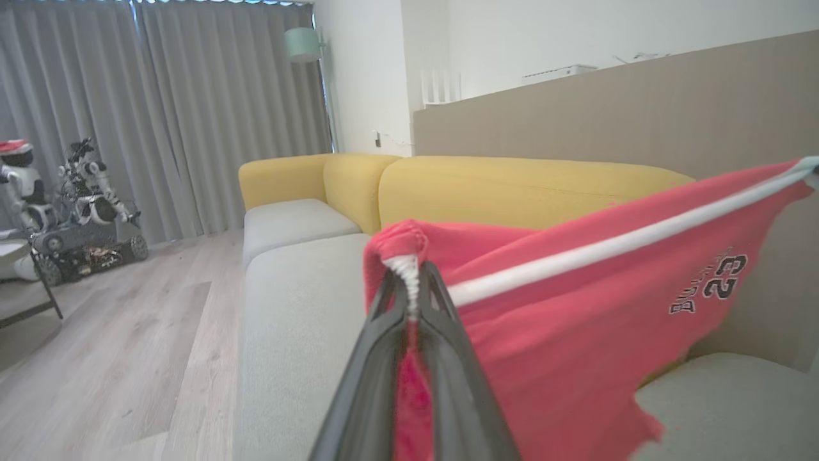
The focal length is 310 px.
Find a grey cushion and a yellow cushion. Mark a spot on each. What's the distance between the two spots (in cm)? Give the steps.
Grey cushion: at (320, 225), depth: about 163.5 cm
Yellow cushion: at (354, 170), depth: about 172.8 cm
Offset in the image plane: about 34.6 cm
Depth offset = 172.8 - 163.5 = 9.3 cm
Distance = sqrt(offset in the image plane^2 + depth offset^2) = sqrt(34.6^2 + 9.3^2) = 35.8 cm
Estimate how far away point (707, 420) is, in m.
0.401
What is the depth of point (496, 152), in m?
1.137
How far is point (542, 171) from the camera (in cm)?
66.9
